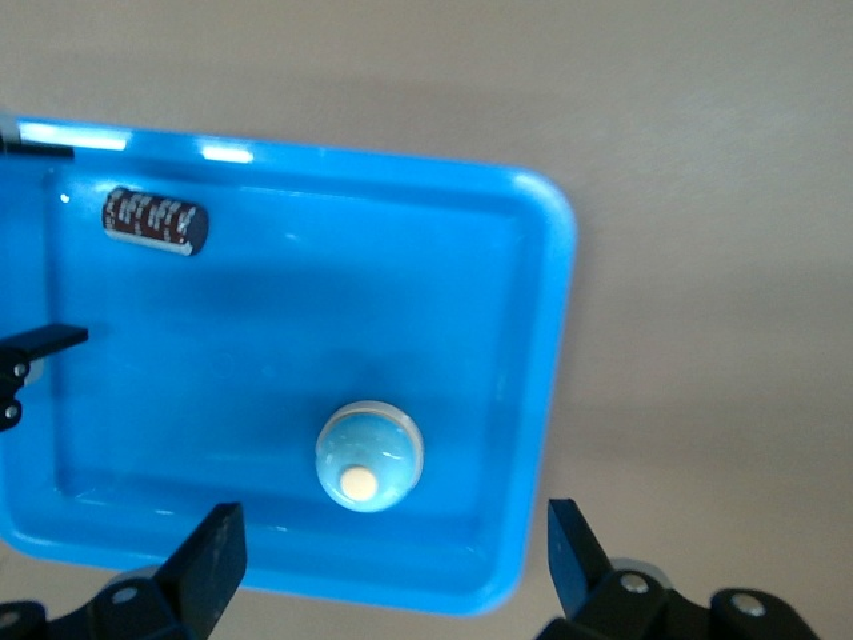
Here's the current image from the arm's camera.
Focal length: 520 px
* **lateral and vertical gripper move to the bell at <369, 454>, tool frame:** Left: 2.1 centimetres, then down: 2.7 centimetres.
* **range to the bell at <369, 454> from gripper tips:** 12.5 centimetres.
